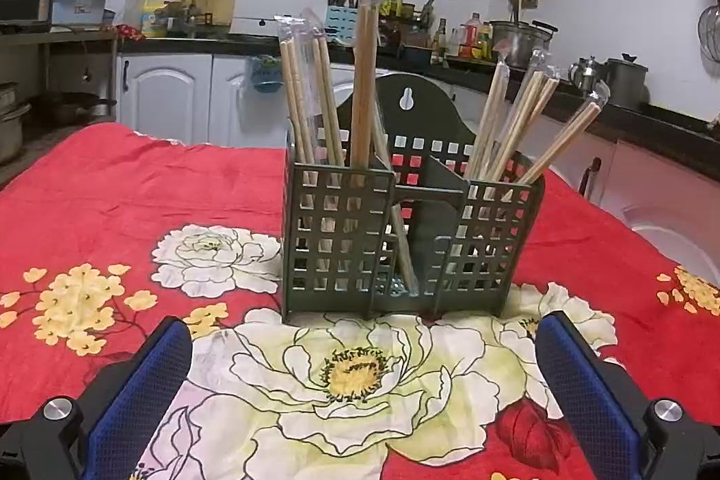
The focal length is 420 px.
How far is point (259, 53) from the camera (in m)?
1.576
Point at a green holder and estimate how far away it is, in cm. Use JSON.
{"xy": [466, 230], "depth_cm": 28.0}
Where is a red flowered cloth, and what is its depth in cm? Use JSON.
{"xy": [124, 230], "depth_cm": 33.2}
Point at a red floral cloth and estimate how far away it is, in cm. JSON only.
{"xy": [98, 196], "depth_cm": 38.7}
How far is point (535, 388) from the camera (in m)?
0.228
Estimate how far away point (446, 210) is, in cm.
27.2
